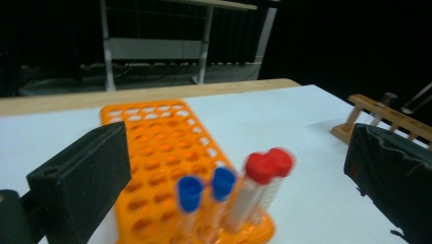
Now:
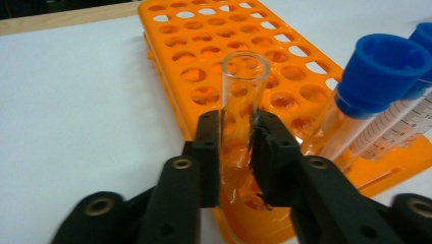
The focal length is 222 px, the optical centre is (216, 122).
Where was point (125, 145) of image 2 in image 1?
hidden
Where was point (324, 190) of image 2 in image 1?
on the gripper
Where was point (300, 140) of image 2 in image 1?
hidden
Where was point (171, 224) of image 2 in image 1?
on the gripper
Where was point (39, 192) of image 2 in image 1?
out of view
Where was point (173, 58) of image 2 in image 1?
hidden
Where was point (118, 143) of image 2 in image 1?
hidden
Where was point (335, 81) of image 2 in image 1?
hidden
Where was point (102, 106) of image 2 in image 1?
hidden
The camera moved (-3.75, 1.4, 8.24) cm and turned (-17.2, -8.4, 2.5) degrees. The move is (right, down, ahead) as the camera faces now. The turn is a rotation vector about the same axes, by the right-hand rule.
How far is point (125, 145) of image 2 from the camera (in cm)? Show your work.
Match in image 1: hidden, so can't triangulate
Depth ≈ 17.3 cm
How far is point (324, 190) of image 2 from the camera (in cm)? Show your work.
Match in image 1: it moves with the camera, so can't triangulate
Depth ≈ 5.8 cm
